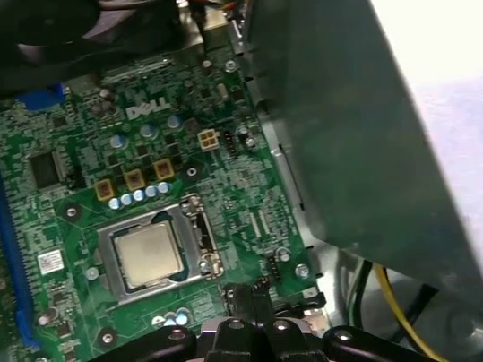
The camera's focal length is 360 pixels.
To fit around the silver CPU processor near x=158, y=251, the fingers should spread 5 centimetres.
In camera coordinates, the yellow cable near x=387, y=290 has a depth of 18 centimetres.
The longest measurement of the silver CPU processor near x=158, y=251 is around 6 centimetres.
